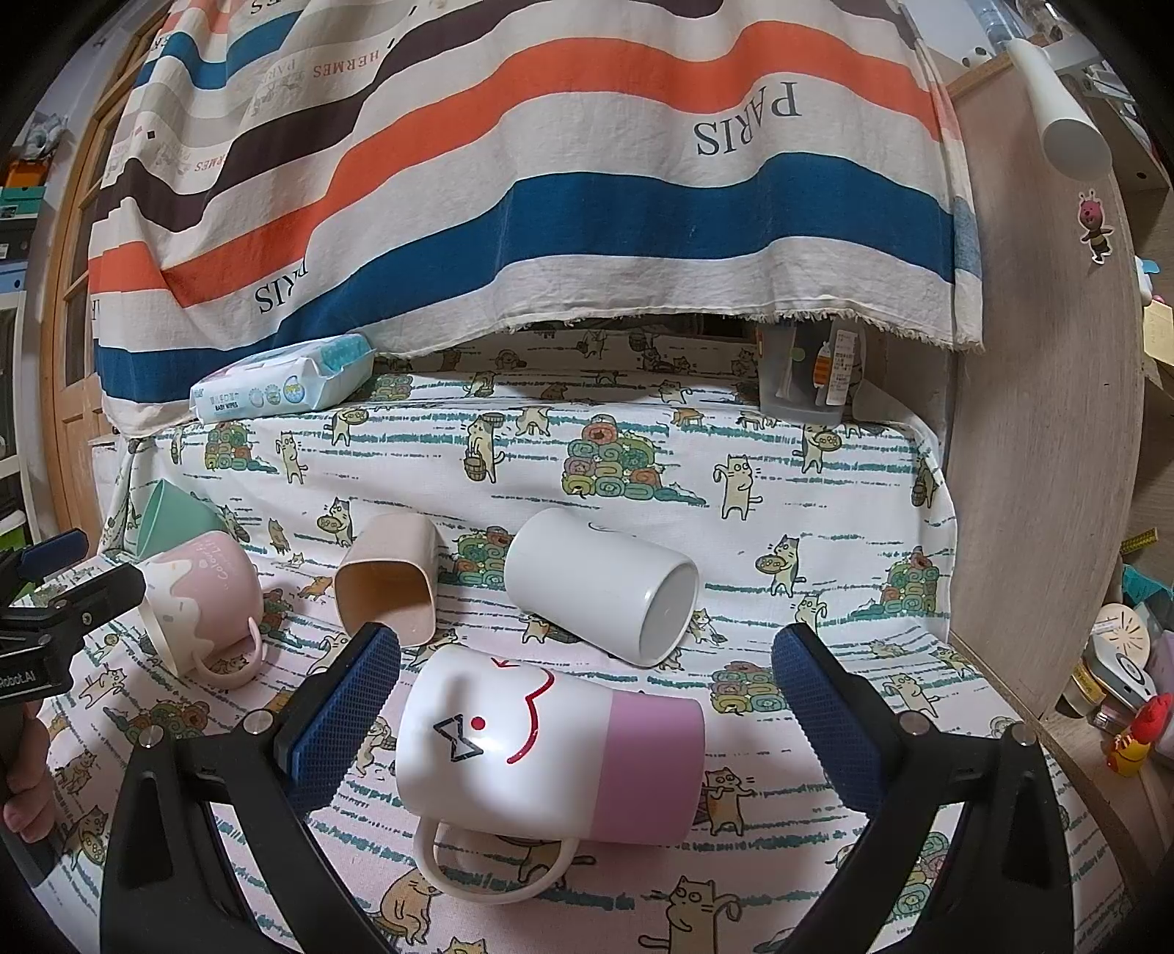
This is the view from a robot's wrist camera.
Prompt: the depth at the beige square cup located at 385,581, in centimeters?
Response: About 32.8 centimeters.

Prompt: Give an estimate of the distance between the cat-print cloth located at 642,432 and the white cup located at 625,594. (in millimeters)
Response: About 130 millimeters.

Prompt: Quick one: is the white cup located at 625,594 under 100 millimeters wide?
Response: Yes.

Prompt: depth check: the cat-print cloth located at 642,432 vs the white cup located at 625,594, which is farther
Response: The cat-print cloth.

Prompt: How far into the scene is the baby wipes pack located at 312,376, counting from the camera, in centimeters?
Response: About 33.9 centimeters.

